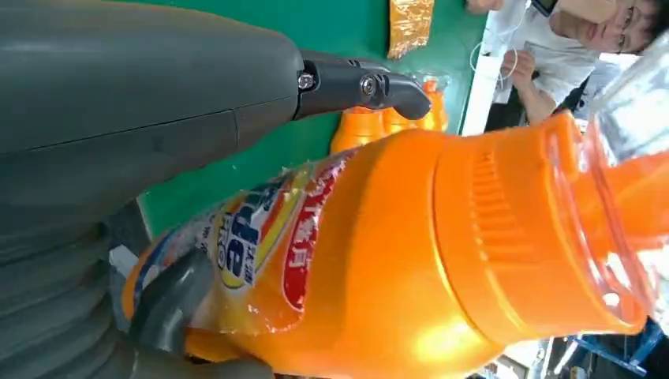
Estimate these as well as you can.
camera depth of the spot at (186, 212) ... 28.5 centimetres
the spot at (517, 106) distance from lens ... 96.6 centimetres
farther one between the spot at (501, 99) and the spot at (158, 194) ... the spot at (501, 99)
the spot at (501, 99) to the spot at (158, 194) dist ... 95.2 centimetres
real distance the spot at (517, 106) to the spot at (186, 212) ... 97.1 centimetres
